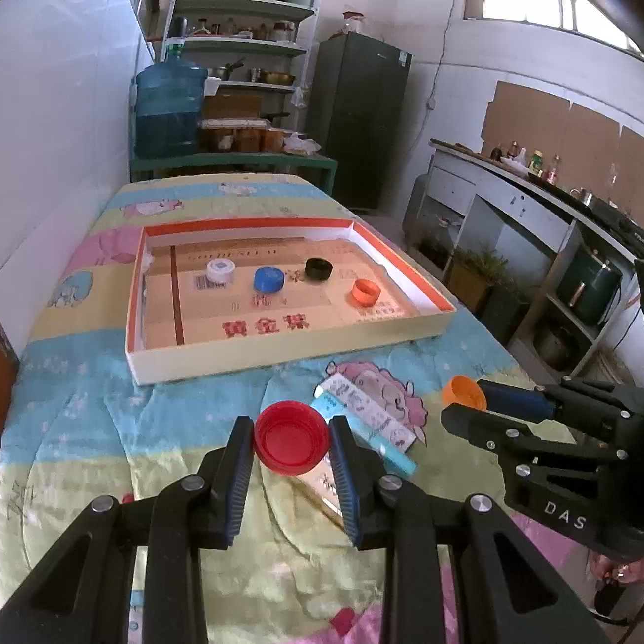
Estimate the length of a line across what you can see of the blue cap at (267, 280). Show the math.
True size ≈ 3.0 cm
Edge pixels: (253, 280), (284, 280)
Size in the image = 284 - 253 = 31 px
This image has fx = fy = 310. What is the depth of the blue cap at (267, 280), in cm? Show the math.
Depth = focal length · true size / size in the image = 310 · 3.0 / 31 = 30.0 cm
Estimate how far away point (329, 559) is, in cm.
13.5
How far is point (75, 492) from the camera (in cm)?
13.3
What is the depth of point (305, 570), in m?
0.129
